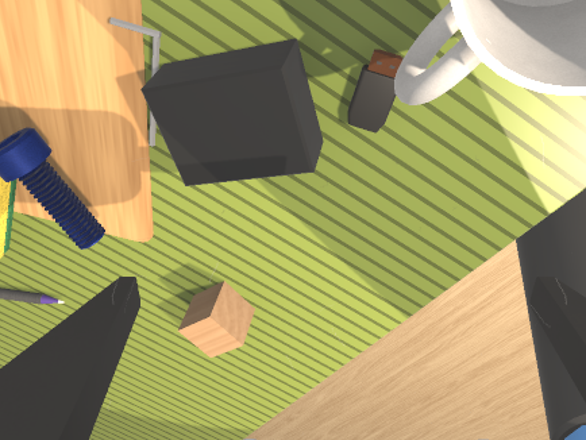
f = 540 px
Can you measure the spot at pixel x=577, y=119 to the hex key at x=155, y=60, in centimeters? They're about 20.0 centimeters apart.
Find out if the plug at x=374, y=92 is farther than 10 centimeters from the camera yes
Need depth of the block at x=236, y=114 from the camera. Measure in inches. It's roughly 9.5 inches from the lens.
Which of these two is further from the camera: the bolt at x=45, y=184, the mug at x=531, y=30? the bolt
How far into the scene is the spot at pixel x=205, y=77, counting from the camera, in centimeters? Looks like 23.5 centimeters.
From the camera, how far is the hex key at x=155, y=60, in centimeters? It's about 26.3 centimeters away.
